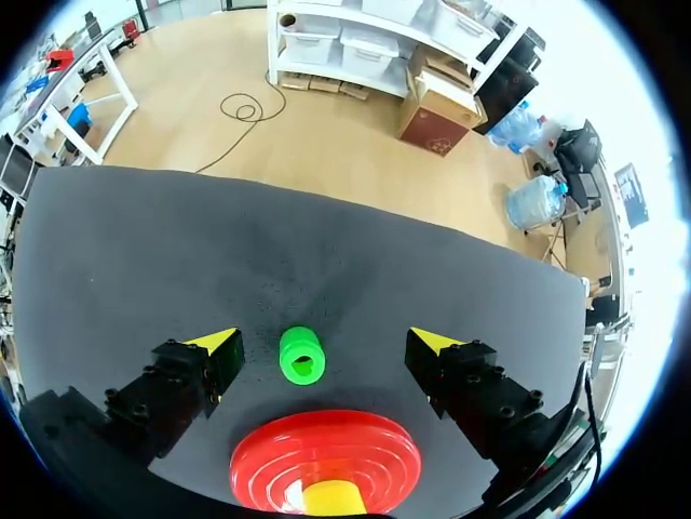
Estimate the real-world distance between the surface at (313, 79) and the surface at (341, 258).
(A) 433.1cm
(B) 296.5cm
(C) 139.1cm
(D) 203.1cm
C
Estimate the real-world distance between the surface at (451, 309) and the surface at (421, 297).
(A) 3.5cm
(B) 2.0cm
A
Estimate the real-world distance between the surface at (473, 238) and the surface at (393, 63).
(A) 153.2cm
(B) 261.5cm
A
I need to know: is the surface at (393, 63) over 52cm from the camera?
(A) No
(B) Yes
B
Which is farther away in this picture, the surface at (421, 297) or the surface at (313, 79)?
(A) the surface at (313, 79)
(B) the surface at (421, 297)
A
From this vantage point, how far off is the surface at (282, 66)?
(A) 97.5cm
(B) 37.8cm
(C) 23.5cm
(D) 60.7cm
A
